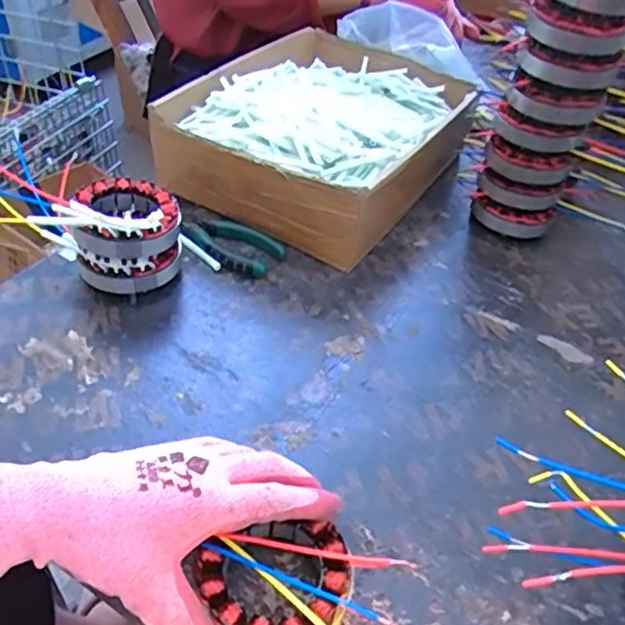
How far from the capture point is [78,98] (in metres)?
1.239

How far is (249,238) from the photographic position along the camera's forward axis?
0.592 meters

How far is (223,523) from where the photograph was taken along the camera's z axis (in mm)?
317

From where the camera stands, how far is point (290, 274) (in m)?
0.564

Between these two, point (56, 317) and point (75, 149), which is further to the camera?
point (75, 149)

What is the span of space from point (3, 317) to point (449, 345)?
14.35 inches

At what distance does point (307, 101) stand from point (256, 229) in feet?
0.471

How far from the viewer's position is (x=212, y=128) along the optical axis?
59.4 cm

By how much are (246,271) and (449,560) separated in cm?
29.4

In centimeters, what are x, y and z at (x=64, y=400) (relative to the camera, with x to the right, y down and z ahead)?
(-17.7, 6.3, 44.1)

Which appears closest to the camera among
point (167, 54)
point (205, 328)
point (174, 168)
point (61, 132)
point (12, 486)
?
point (12, 486)

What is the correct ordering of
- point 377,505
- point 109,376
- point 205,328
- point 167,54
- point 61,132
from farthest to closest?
point 61,132 > point 167,54 > point 205,328 > point 109,376 > point 377,505

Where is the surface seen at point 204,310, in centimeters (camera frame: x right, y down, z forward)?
(-9.1, -0.2, 51.8)

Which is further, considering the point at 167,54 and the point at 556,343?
the point at 167,54

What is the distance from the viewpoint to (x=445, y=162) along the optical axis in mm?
697

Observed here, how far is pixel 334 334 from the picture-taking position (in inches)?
20.35

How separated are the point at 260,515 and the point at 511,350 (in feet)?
0.954

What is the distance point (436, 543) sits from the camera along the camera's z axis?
0.391 meters

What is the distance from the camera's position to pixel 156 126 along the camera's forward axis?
0.579 metres

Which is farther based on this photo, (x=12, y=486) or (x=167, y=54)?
(x=167, y=54)

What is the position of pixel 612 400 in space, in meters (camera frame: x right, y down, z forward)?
(0.239, 0.070, 0.493)

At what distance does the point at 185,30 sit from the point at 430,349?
770 mm

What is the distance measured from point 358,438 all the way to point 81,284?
0.269 m
